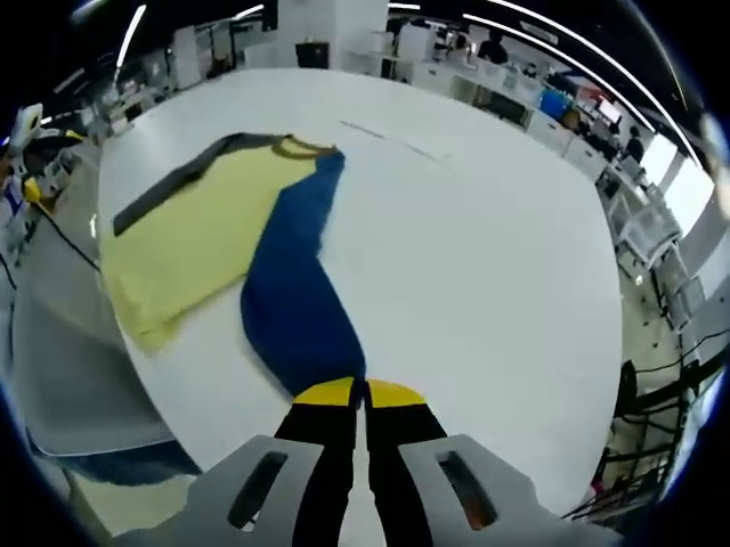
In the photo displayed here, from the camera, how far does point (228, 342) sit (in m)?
0.204

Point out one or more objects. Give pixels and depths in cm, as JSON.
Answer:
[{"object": "blue sleeve", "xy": [300, 302], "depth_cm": 18.3}]

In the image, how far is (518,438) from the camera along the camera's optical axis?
0.161m

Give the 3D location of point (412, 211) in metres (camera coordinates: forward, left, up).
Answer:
(0.317, -0.071, 0.086)

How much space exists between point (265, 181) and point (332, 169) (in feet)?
0.353

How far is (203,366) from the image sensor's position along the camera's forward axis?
187 millimetres

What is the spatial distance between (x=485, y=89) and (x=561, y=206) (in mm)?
2832

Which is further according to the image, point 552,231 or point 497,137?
point 497,137

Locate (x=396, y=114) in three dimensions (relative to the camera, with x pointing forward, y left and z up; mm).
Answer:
(539, -96, 427)

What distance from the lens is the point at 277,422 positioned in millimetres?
169

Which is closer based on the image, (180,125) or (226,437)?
(226,437)

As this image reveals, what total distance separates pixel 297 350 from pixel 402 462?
0.128m

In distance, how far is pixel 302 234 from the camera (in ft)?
0.864

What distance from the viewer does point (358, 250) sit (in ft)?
0.897

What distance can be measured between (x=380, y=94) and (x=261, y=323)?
823 mm

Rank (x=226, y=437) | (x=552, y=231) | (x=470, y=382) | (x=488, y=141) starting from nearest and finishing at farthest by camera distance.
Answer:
(x=226, y=437)
(x=470, y=382)
(x=552, y=231)
(x=488, y=141)

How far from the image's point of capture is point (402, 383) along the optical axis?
0.196 m

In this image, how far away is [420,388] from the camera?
19.4 cm
